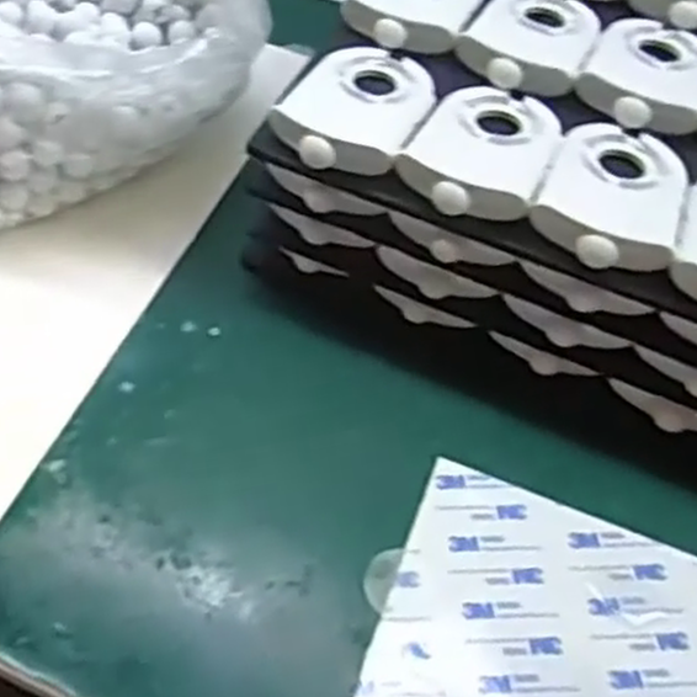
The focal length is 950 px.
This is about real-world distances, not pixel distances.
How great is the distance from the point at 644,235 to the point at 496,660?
17.8 cm

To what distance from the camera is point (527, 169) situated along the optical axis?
40.9 centimetres

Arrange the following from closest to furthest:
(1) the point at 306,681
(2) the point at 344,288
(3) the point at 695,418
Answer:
(1) the point at 306,681, (3) the point at 695,418, (2) the point at 344,288

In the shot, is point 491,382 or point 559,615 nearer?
point 559,615

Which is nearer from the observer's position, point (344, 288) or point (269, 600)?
point (269, 600)

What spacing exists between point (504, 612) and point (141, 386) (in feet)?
0.602

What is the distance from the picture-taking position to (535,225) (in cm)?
39.5

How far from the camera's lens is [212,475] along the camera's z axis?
0.418 m

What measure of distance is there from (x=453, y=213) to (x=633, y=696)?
196 mm

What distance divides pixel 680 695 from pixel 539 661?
54mm

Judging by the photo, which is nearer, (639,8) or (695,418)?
(695,418)

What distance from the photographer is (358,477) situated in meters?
0.425

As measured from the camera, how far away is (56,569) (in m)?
0.386

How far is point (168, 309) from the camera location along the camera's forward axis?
466 mm

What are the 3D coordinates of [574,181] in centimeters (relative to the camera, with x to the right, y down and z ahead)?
(9.7, -7.2, 40.8)

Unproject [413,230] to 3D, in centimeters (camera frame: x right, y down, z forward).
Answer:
(2.9, -5.3, 42.2)

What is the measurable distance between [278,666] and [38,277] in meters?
0.233

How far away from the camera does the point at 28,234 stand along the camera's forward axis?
19.35 inches

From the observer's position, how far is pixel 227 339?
460mm

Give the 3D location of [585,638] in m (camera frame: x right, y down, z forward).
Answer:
(0.092, 0.112, 0.394)

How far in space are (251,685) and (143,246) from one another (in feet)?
0.772

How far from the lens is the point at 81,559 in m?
0.391

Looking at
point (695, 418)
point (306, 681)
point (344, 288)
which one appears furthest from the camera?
point (344, 288)
